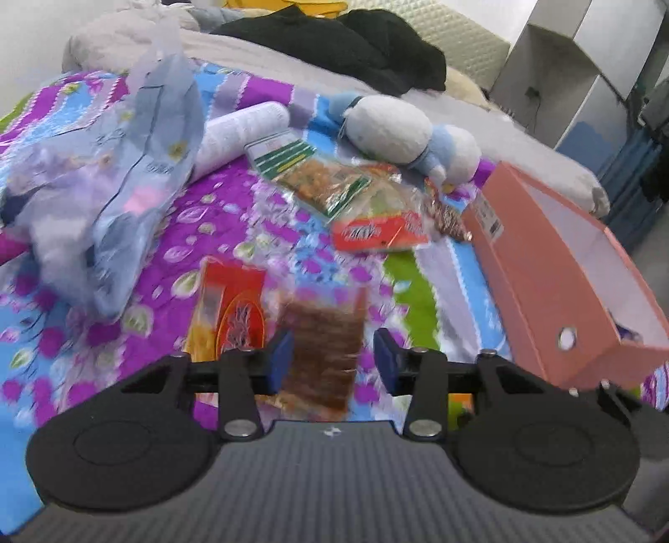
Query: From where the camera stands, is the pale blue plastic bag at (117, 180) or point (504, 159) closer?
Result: The pale blue plastic bag at (117, 180).
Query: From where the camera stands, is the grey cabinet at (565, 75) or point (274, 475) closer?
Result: Point (274, 475).
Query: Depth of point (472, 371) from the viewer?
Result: Looks like 0.088 meters.
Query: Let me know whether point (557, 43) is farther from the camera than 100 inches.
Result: no
